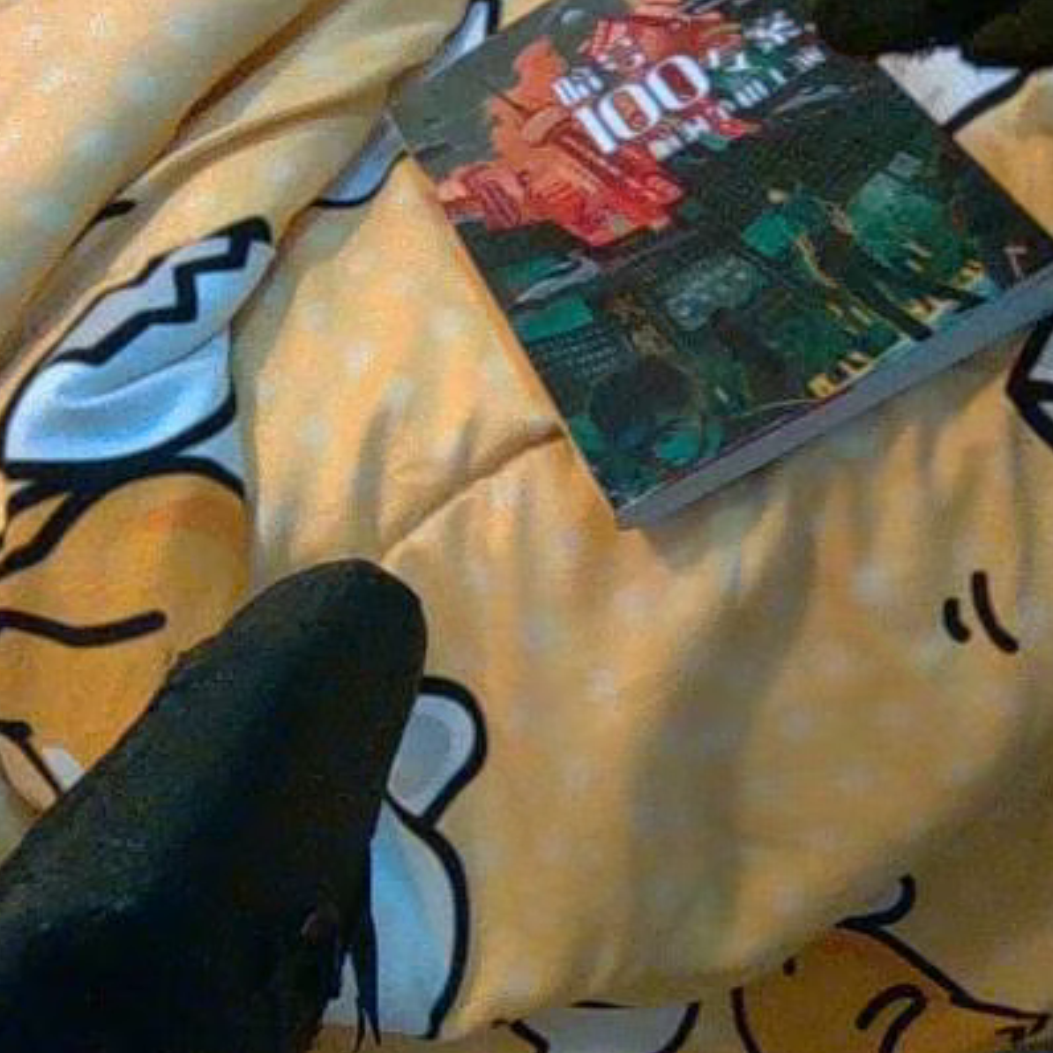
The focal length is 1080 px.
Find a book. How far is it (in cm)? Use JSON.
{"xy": [728, 239], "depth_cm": 32.6}
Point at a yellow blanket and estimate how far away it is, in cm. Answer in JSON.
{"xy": [758, 821], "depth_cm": 35.4}
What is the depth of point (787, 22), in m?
0.356
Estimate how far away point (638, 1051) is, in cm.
51.5
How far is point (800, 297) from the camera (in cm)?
31.1
